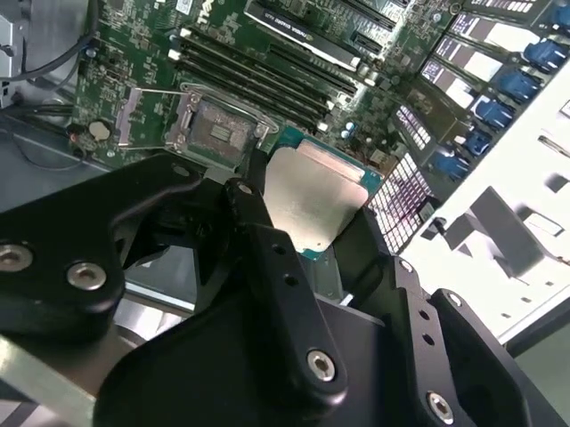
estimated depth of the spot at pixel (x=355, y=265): 13.4 centimeters
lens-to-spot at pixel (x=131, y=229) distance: 8.5 centimeters
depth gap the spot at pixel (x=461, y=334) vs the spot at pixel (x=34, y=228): 3.7 centimeters
